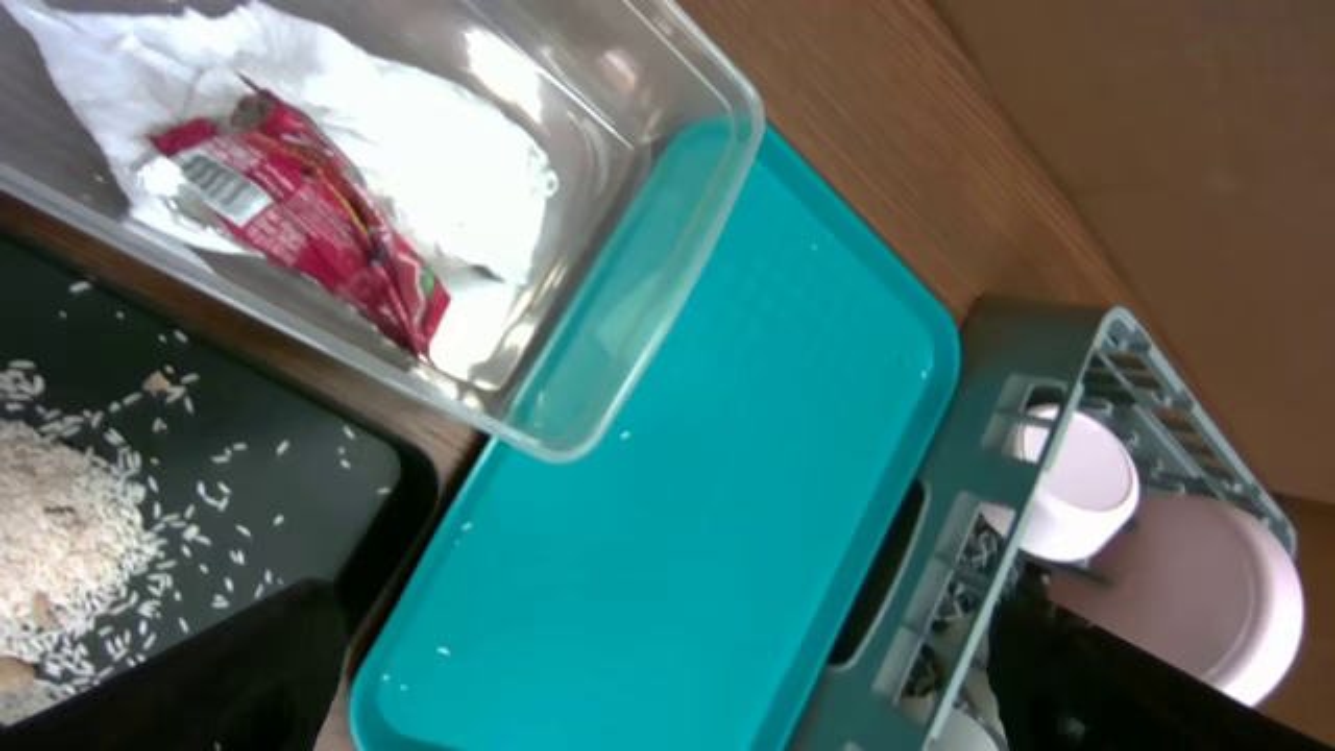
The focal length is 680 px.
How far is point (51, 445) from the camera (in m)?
0.267
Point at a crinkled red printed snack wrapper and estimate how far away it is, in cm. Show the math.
Position in the image: (276, 180)
Edges: (218, 121), (429, 350)
Size in the image = √((429 - 218)² + (350 - 121)²) = 311 px
Real size ≈ 12.1 cm
Distance = focal length × real size / size in the image = 680 × 12.1 / 311 = 26.5 cm
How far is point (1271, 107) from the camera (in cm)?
43.3
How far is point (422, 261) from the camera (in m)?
0.308
